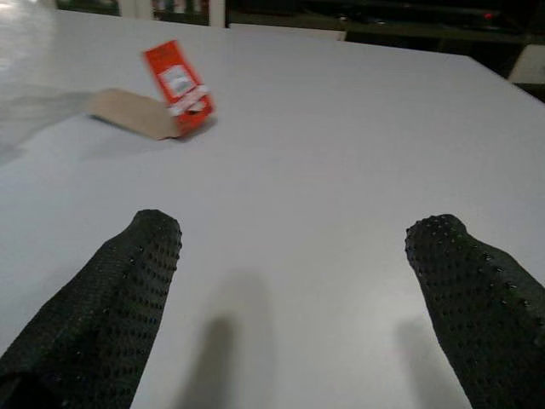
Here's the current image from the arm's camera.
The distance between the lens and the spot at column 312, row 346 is 5.2 in.
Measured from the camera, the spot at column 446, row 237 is 3.3 in away.
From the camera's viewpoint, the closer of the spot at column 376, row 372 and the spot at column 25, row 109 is the spot at column 376, row 372.
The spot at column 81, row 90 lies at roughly 12.4 in from the camera.
